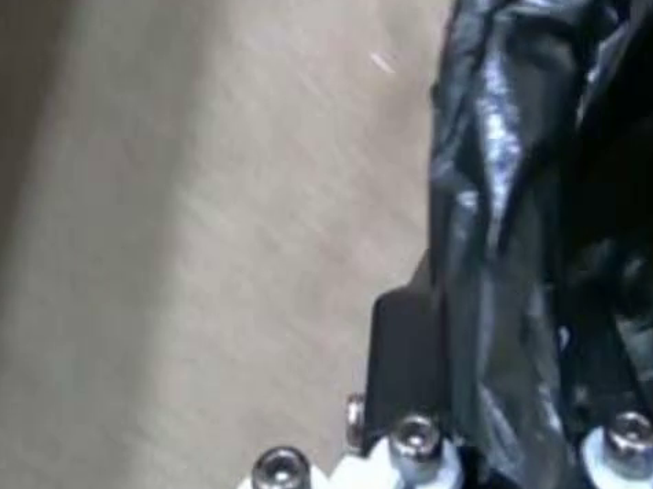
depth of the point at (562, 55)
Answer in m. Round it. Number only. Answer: 0.11
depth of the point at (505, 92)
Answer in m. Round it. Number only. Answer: 0.11
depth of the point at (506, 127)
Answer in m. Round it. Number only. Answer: 0.11
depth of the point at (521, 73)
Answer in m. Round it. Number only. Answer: 0.11
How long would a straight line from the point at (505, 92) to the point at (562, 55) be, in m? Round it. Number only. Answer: 0.01
